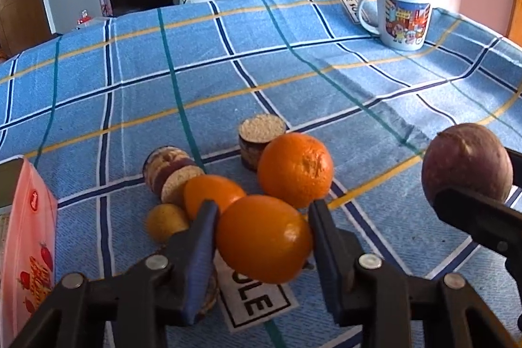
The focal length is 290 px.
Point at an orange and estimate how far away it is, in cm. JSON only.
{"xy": [265, 240], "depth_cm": 10.0}
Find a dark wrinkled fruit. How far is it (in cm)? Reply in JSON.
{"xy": [466, 155], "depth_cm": 10.0}
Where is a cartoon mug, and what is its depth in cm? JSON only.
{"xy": [403, 2], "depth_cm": 33.5}
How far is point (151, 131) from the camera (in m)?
0.245
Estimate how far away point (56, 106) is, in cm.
27.8
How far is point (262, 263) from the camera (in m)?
0.098
